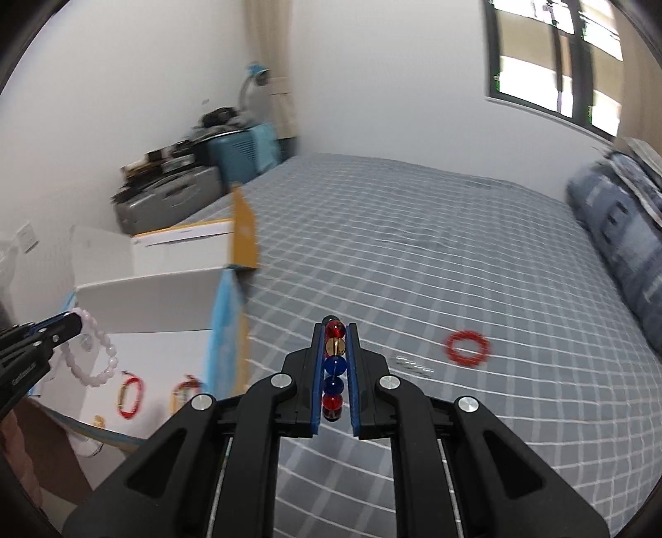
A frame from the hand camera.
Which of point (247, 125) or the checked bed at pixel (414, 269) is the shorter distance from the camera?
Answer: checked bed at pixel (414, 269)
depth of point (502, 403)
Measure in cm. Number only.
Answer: 26
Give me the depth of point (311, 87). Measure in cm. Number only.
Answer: 106
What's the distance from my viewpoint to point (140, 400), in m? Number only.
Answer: 0.26
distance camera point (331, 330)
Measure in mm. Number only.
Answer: 115
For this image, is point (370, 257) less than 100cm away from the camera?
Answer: yes
